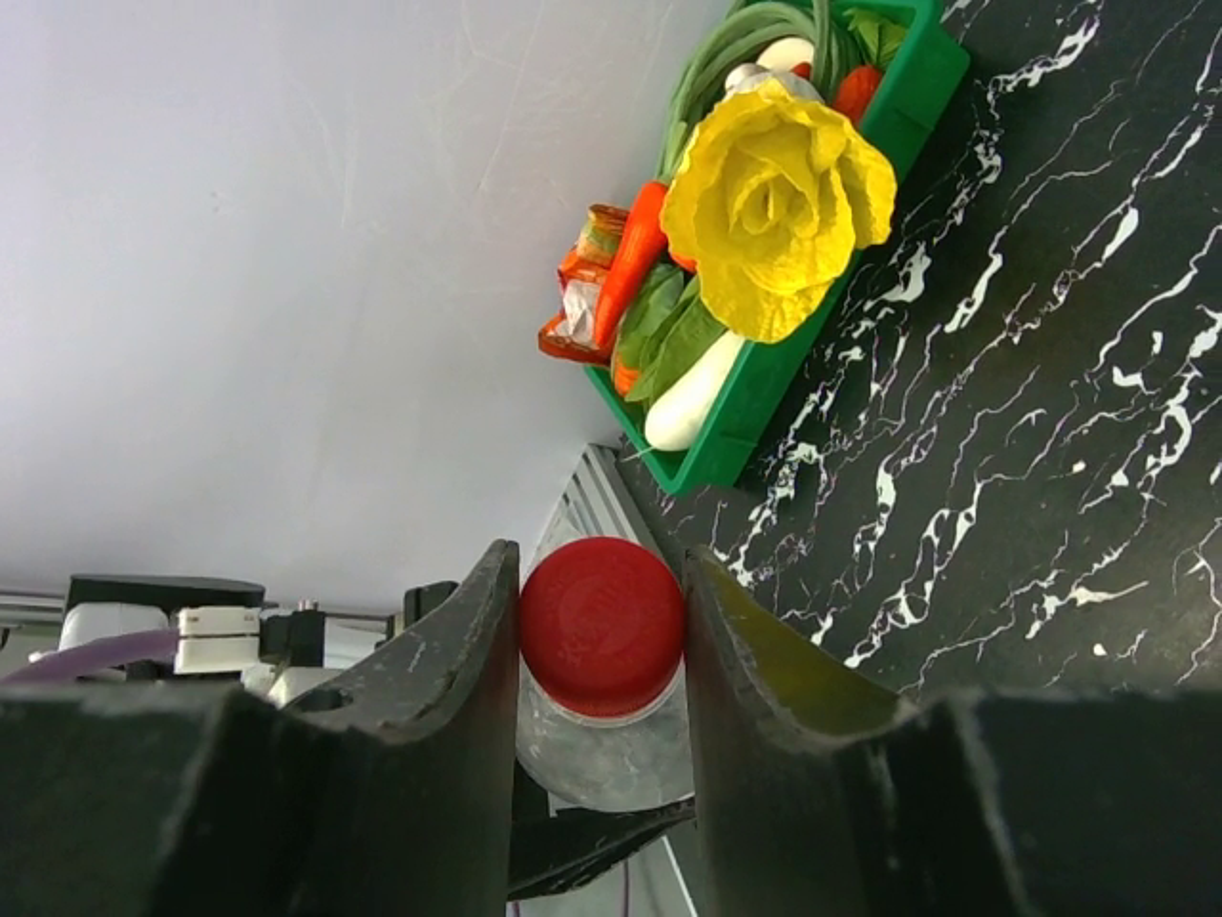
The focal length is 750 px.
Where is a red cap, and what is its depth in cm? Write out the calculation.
Position in the image: (600, 612)
Edge pixels: (602, 537), (602, 715)
Span in the image = 715 - 537 = 178 px
True span ~ 3.1 cm
Distance = focal length * true span / span in the image = 750 * 3.1 / 178 = 13.1 cm
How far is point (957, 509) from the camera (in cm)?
43.4
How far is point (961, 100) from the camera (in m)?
0.481
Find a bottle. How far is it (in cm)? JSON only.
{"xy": [604, 744], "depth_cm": 20.9}
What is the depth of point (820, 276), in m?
0.454
